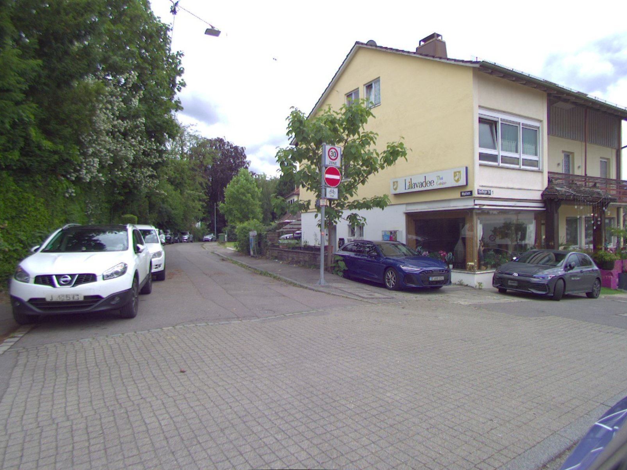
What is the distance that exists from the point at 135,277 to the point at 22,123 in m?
4.26

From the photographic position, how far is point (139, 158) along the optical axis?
13.8 metres

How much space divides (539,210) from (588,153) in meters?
7.39

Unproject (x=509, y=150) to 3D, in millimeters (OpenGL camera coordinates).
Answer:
(6992, 2890, -14243)

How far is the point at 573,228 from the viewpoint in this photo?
1966 centimetres

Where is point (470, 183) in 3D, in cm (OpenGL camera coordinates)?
(521, 167, -1323)

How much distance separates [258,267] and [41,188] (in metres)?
8.04

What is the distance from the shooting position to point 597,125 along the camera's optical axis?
20.6 m

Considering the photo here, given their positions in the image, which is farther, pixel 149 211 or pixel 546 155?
pixel 149 211

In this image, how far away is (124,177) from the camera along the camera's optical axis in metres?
13.6

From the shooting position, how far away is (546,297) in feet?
38.3

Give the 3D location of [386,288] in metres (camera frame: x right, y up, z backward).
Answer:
(2.11, -1.49, -11.46)

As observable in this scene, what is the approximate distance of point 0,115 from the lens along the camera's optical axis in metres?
6.57

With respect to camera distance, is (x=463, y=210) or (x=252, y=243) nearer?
(x=463, y=210)

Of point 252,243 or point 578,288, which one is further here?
point 252,243

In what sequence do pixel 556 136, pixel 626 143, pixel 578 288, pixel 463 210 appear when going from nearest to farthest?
pixel 578 288
pixel 463 210
pixel 556 136
pixel 626 143

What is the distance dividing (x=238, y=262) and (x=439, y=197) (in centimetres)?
919

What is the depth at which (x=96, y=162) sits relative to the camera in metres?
12.4

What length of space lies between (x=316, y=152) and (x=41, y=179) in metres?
7.99

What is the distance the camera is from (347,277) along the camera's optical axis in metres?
14.1

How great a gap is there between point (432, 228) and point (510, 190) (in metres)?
5.28

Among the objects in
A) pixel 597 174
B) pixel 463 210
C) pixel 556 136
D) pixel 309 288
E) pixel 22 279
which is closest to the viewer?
pixel 22 279

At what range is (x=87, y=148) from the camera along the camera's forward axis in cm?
1026
